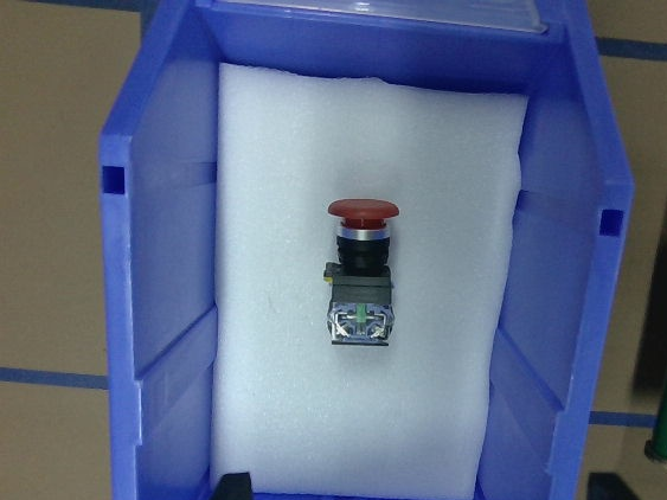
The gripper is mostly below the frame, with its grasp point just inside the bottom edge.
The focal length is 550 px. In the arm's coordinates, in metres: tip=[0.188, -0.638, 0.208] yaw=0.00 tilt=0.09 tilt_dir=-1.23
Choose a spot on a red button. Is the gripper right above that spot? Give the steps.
Red button: at (361, 213)
Spot straight below the gripper: (396, 324)
Offset right in the picture ~ -0.018 m
Offset up in the picture ~ 0.071 m
Picture right, in the arm's axes = (cos(yaw), sin(yaw)) = (cos(0.00), sin(0.00)) = (1.000, 0.000)
Picture up, in the arm's axes = (-sin(yaw), cos(yaw)) = (0.000, 1.000)
Move = offset right * picture right + offset up * picture up = -0.018 * (1.000, 0.000) + 0.071 * (0.000, 1.000) = (-0.018, 0.071) m
New position = tip + move = (0.188, -0.638) + (-0.018, 0.071) = (0.170, -0.567) m
Length of the move = sqrt((-0.018)**2 + 0.071**2) = 0.073 m
Lined up (within 0.02 m)? 0.073 >= 0.02, so no
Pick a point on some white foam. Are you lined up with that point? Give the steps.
White foam: at (314, 415)
Spot straight below the gripper: (396, 324)
Offset right in the picture ~ -0.053 m
Offset up in the picture ~ -0.058 m
Picture right, in the arm's axes = (cos(yaw), sin(yaw)) = (cos(0.00), sin(0.00)) = (1.000, 0.000)
Picture up, in the arm's axes = (-sin(yaw), cos(yaw)) = (0.000, 1.000)
Move = offset right * picture right + offset up * picture up = -0.053 * (1.000, 0.000) + (-0.058) * (0.000, 1.000) = (-0.053, -0.058) m
New position = tip + move = (0.188, -0.638) + (-0.053, -0.058) = (0.135, -0.696) m
Length of the move = sqrt((-0.053)**2 + (-0.058)**2) = 0.079 m
Lined up (within 0.02 m)? 0.079 >= 0.02, so no
